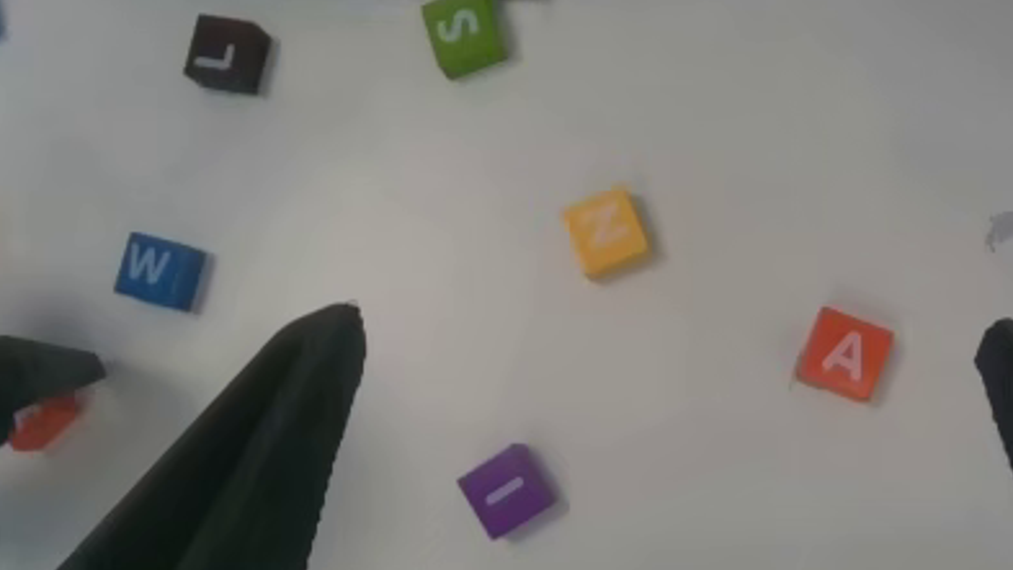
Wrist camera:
To put a marker next to the yellow block at (601, 220) on the side nearest the black block at (230, 47), should it go on the left or right of the yellow block at (601, 220) in the photo?
left

Counting pixel columns from the left edge, does the yellow block at (601, 220) sit in a higher-numbered column than the black block at (230, 47)?
yes

If the items were listed from top to bottom as they appear in the image, would the black block at (230, 47) come after the yellow block at (601, 220)?
no

If someone viewed this photo upside down, would the black block at (230, 47) look higher than the yellow block at (601, 220) to them?
no

